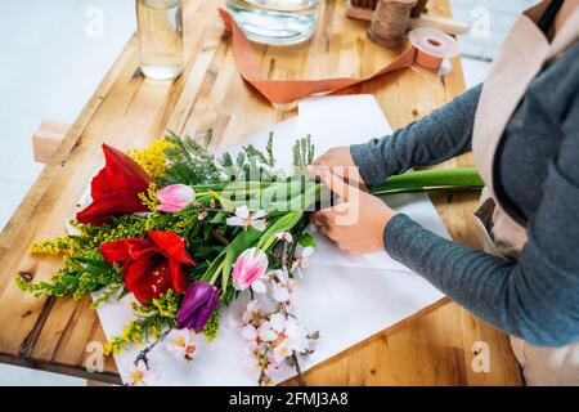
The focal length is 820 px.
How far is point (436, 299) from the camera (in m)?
0.933
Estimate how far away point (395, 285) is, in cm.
94.5
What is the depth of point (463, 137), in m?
0.997
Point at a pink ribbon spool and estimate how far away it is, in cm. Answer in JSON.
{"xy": [431, 46], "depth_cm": 125.4}
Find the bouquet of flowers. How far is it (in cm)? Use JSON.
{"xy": [202, 247], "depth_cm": 89.9}
